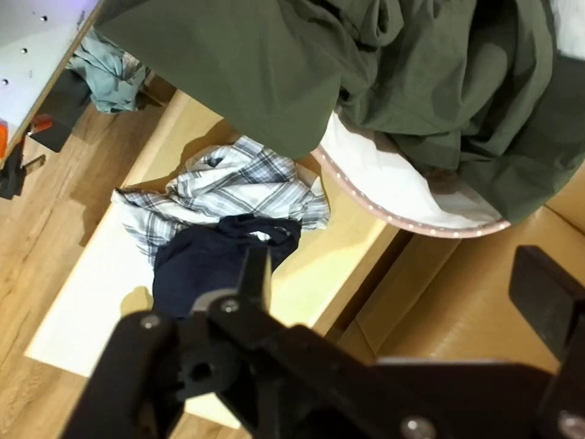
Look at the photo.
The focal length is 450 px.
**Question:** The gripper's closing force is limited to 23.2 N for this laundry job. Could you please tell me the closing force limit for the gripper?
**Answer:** The gripper's closing force is limited to 23.2 N.

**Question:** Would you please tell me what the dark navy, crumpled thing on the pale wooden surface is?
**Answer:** It is a piece of dark navy fabric, possibly a garment.

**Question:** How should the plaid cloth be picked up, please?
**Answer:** Gently pinch a raised fold.

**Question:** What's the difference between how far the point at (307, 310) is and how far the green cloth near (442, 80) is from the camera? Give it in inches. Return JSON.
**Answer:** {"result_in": 21.3}

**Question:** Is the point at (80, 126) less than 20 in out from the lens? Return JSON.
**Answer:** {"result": false}

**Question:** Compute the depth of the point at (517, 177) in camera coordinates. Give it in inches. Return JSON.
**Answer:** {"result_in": 19.4}

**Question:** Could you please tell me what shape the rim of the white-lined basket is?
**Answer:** The rim of the basket is curved and looks rounded.

